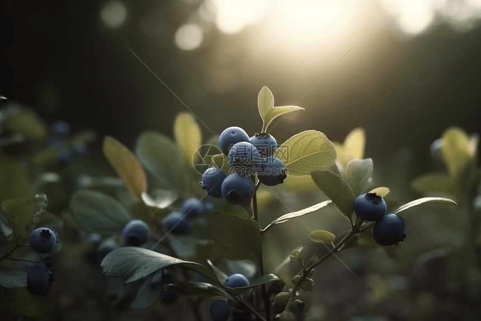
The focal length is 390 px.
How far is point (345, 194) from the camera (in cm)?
14.7
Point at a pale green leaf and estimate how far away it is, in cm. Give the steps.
Pixel: (126, 166)
Opposite edges: (105, 136), (143, 192)
Apparent size = sqrt((143 - 105)^2 + (192 - 136)^2) = 68 px
Physical size: about 3.4 cm
Distance = focal length * physical size / apparent size = 390 * 3.4 / 68 = 19.5 cm
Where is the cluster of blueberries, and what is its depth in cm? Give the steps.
Pixel: (243, 166)
Opposite edges: (212, 196), (273, 138)
Apparent size = sqrt((273 - 212)^2 + (196 - 138)^2) = 84 px
Physical size: about 3.0 cm
Distance = focal length * physical size / apparent size = 390 * 3.0 / 84 = 13.9 cm
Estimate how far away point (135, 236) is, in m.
0.18
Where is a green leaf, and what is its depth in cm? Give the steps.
Pixel: (144, 263)
Opposite edges: (102, 262), (212, 272)
Apparent size = sqrt((212 - 102)^2 + (272 - 262)^2) = 110 px
Physical size: about 4.0 cm
Distance = focal length * physical size / apparent size = 390 * 4.0 / 110 = 14.2 cm
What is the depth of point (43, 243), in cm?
15.7
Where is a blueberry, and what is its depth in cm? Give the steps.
Pixel: (244, 158)
Opposite edges: (234, 144), (255, 172)
Apparent size = sqrt((255 - 234)^2 + (172 - 144)^2) = 35 px
Physical size: about 1.2 cm
Distance = focal length * physical size / apparent size = 390 * 1.2 / 35 = 13.4 cm
